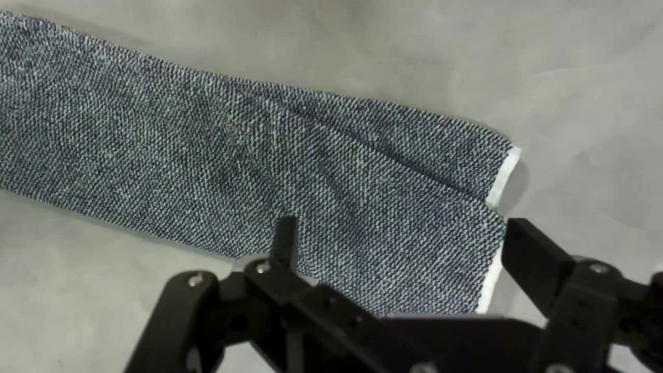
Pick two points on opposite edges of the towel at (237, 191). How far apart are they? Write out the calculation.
True size ≈ 13.7 cm
Edge pixels: (222, 255), (264, 82)
Size in the image = √((264 - 222)² + (255 - 82)²) = 178 px
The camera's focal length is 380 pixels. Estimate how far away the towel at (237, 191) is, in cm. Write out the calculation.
Distance from the camera = focal length · true size / size in the image = 380 · 13.7 / 178 = 29.2 cm
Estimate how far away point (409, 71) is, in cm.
28.7
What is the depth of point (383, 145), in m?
0.279
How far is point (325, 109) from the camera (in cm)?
28.1
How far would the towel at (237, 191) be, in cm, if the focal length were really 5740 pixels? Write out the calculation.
Distance from the camera = focal length · true size / size in the image = 5740 · 13.7 / 178 = 441.8 cm
